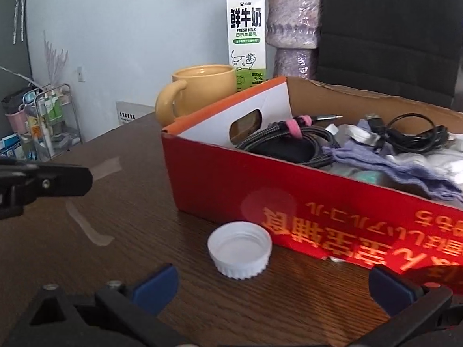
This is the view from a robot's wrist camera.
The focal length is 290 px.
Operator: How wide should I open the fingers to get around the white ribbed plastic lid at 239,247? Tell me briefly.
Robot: Maybe 41 mm.
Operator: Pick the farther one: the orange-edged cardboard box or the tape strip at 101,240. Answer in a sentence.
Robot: The tape strip is more distant.
